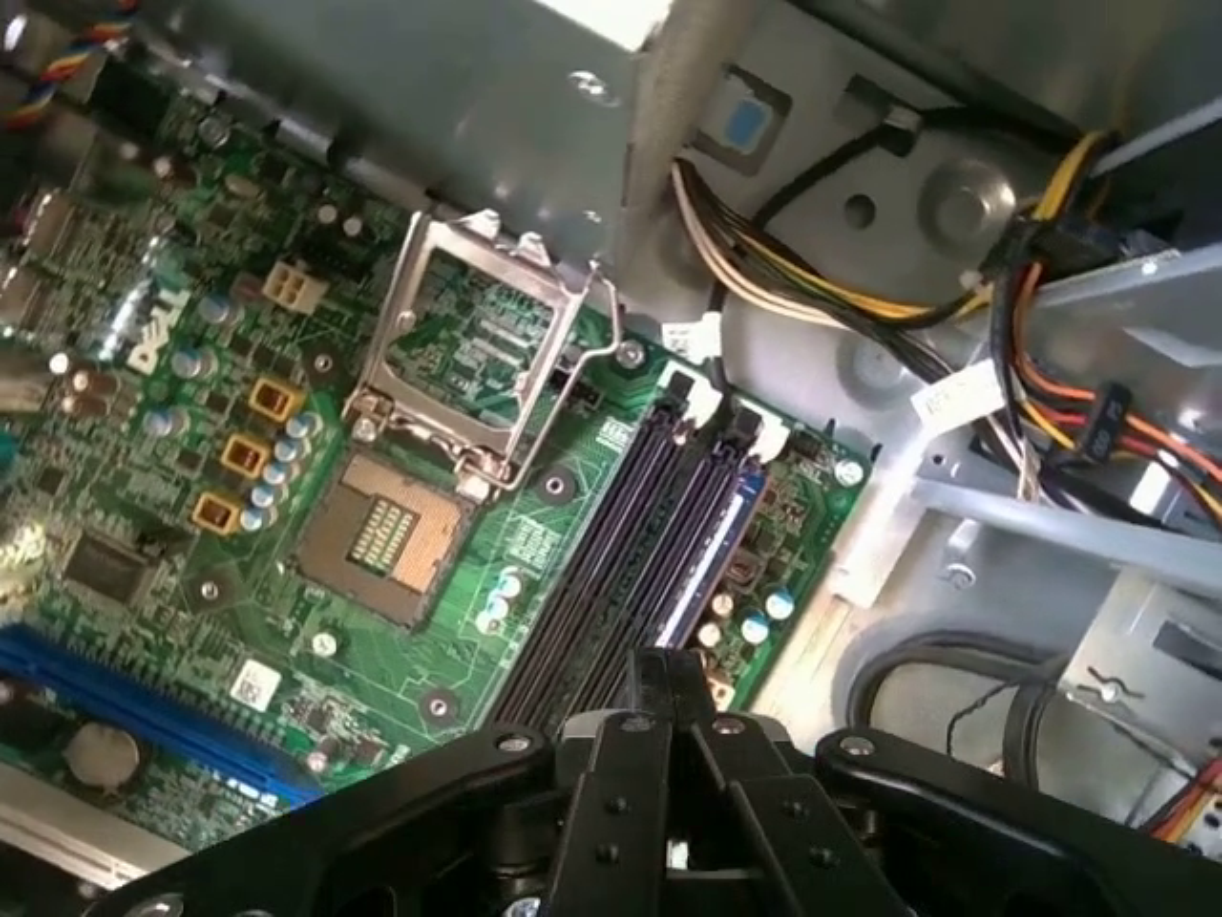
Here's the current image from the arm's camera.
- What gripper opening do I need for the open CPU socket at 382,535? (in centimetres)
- 4.2 cm.
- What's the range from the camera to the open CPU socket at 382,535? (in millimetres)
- 219 mm.
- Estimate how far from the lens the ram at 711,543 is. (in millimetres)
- 203 mm.
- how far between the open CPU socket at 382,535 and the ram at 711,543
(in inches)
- 3.7 in.
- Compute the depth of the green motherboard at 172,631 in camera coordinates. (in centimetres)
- 22.1 cm.
